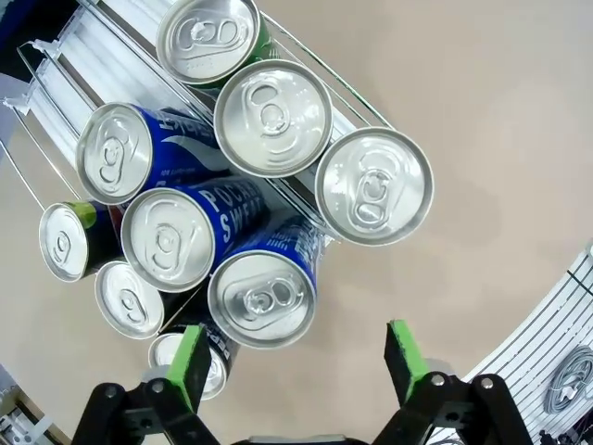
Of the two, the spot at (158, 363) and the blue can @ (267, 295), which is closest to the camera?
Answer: It looks like the blue can @ (267, 295) is nearer.
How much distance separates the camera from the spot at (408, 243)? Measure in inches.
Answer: Approximately 11.2 in.
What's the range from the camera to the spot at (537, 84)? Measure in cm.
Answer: I'd say 24.2 cm.
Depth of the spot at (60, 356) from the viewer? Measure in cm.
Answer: Maybe 35.6 cm.
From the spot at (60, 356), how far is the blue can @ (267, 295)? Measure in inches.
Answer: It's about 15.9 in.
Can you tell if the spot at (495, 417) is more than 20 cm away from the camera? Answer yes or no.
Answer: No.
